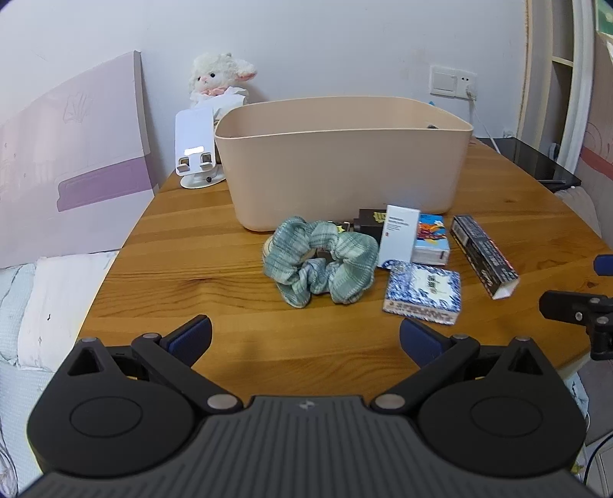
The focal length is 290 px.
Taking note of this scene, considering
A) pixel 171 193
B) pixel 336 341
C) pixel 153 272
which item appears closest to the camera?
pixel 336 341

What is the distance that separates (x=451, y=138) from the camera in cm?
25.9

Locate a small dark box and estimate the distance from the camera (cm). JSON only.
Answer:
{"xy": [370, 222], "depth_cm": 28.5}

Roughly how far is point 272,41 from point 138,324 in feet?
2.271

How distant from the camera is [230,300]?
0.256m

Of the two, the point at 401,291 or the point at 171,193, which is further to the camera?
the point at 171,193

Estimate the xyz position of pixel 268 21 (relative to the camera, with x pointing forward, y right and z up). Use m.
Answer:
(0.539, -0.096, 0.573)

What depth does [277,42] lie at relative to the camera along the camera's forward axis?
579mm

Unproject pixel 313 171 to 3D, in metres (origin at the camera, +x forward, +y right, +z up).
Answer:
(0.273, 0.006, 0.078)

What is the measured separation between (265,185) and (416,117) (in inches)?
11.42

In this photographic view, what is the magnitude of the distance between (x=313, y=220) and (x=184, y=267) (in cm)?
15.3

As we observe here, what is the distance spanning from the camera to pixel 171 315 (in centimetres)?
24.4

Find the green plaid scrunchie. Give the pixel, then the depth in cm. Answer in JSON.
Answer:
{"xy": [320, 262], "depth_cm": 23.9}

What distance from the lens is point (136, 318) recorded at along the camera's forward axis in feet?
0.790

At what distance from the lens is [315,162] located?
266 millimetres

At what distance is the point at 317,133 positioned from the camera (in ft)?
0.802

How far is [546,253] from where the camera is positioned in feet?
0.896

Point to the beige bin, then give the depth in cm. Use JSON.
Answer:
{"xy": [345, 161], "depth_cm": 26.8}

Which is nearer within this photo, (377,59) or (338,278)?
(338,278)

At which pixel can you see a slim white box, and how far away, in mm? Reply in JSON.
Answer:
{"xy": [399, 236], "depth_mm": 258}

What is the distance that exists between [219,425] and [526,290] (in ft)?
1.016
